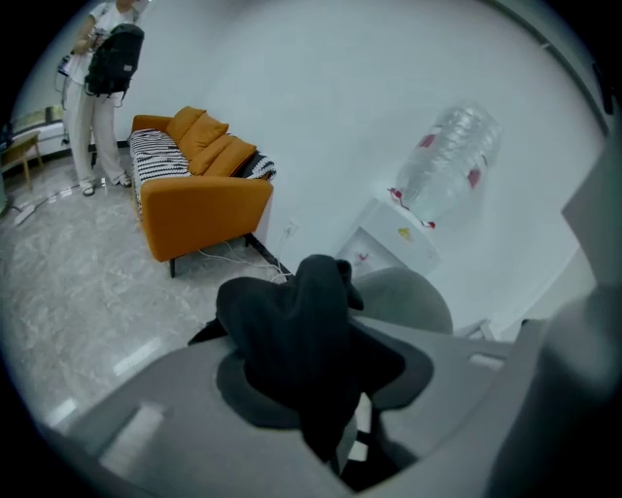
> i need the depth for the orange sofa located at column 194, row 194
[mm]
About 458 millimetres.
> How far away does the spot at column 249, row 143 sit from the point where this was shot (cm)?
I'd say 79.2 centimetres.
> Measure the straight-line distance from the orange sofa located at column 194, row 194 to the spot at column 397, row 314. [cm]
I'd say 77.9 centimetres.
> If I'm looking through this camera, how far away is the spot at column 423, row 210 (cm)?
Maybe 40.6 centimetres.
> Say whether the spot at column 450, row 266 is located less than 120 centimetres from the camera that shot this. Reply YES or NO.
YES
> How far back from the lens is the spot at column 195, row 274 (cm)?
Close to 72.0 centimetres.
